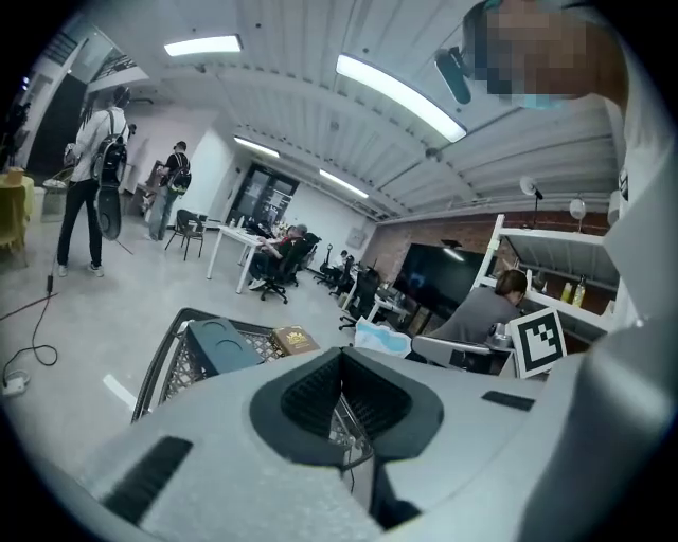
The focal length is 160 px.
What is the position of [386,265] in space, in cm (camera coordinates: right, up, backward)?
(115.2, 13.2, -377.4)

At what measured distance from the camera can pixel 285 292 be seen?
2839 millimetres

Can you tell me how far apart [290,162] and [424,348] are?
197.00 inches

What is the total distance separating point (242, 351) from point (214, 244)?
3.90m

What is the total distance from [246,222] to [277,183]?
3013 millimetres

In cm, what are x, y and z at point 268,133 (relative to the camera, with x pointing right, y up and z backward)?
(-165.1, 324.0, -291.6)

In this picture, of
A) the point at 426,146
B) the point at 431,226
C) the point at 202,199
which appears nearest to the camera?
the point at 426,146

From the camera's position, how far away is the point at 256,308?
1.93m

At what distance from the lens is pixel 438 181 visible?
2.25m

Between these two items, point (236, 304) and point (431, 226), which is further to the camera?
point (431, 226)

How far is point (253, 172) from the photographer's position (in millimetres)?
4496

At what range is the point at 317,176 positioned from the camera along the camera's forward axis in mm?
4037

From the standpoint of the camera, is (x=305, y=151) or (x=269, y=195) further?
(x=269, y=195)

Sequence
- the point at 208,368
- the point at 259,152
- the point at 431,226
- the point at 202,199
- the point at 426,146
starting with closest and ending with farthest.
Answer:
1. the point at 208,368
2. the point at 426,146
3. the point at 431,226
4. the point at 202,199
5. the point at 259,152

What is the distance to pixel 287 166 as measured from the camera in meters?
4.27

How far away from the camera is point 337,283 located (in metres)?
4.26

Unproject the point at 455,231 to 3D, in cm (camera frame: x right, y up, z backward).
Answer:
(186.6, 63.2, -219.6)

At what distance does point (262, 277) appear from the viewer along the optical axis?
2.29 m

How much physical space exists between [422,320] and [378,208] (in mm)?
3348

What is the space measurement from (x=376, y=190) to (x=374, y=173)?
0.66 meters

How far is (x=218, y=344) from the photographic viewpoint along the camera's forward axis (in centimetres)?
39.8

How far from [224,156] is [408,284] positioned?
202.08 inches
